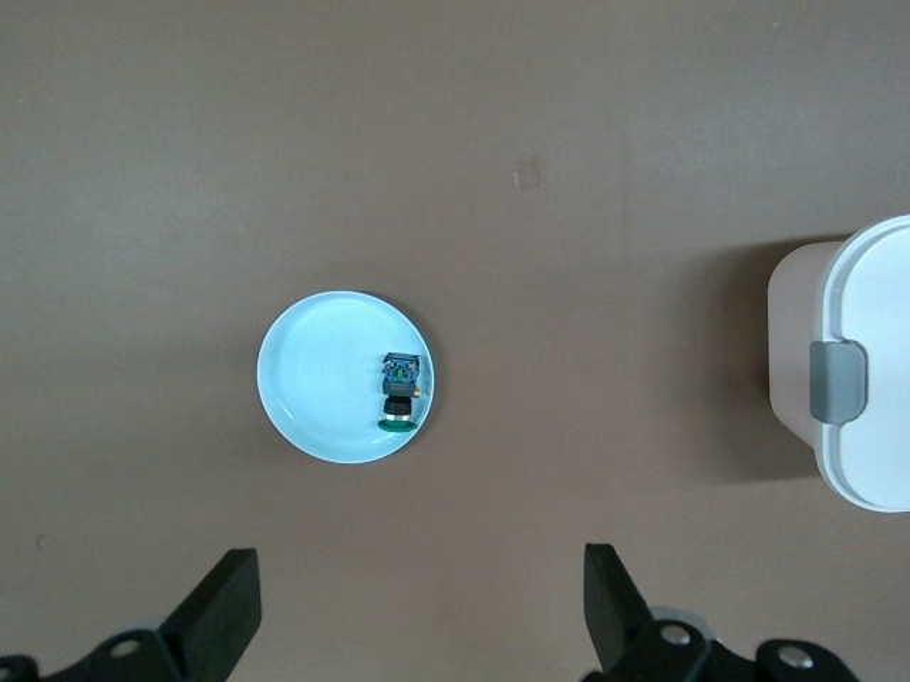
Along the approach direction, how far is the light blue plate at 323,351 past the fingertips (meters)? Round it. Close to 0.42 meters.
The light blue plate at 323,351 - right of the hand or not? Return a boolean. false
